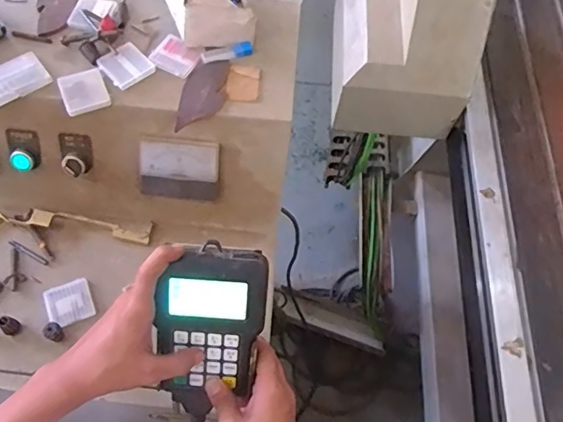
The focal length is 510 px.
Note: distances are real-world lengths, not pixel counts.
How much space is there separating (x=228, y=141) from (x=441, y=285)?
0.939 meters

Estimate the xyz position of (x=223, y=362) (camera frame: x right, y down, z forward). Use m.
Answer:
(-0.056, 0.146, 0.494)

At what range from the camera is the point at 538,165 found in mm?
1043

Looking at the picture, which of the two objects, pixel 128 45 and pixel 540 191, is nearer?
pixel 128 45

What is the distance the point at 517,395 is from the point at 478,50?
0.647 metres

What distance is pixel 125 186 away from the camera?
0.678 metres

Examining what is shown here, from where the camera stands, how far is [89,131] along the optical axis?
63.0cm

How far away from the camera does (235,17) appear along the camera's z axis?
0.623 metres

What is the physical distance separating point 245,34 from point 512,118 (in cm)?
67.0

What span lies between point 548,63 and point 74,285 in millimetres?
1092

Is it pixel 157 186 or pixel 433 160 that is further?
pixel 433 160

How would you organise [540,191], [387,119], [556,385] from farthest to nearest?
[387,119]
[540,191]
[556,385]

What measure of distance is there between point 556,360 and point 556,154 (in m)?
0.423

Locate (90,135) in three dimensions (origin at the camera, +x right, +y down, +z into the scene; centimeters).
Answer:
(-24.0, -9.5, 63.4)

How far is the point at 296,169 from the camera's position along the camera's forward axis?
189.0 cm

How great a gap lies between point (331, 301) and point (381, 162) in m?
0.460

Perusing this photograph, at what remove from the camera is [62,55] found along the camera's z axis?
644mm

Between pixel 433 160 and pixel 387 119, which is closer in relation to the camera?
pixel 387 119

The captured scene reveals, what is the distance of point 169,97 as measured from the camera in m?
0.620

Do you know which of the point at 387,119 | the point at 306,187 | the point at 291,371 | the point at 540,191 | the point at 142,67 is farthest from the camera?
the point at 306,187

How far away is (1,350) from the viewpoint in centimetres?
60.8

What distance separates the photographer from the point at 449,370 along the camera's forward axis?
128.7 centimetres

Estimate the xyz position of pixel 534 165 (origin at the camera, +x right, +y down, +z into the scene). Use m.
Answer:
(0.496, -0.089, 1.043)
